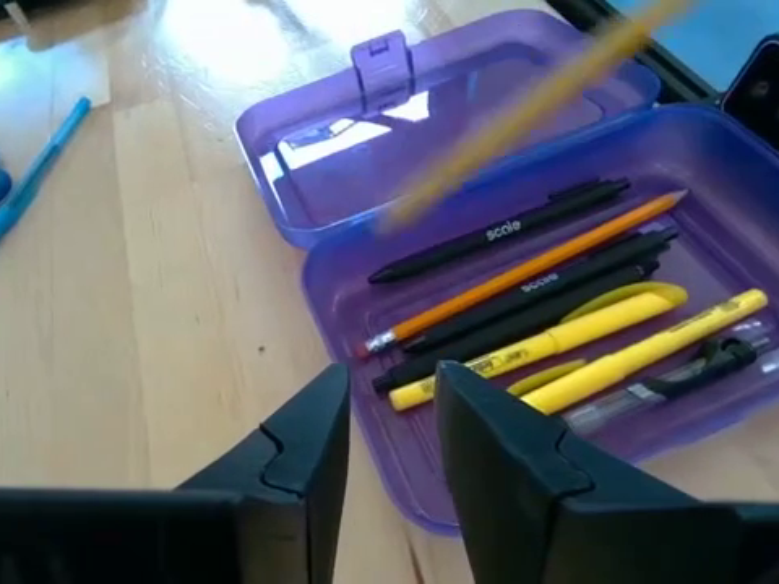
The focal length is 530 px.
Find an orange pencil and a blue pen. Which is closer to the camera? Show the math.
Orange pencil: pixel (555, 257), depth ≈ 26.0 cm
Blue pen: pixel (7, 216), depth ≈ 34.2 cm
Compare the depths: 26.0 < 34.2
Closer to the camera: orange pencil
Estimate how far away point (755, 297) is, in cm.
23.2
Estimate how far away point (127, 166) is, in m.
0.360
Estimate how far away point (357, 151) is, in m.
0.333
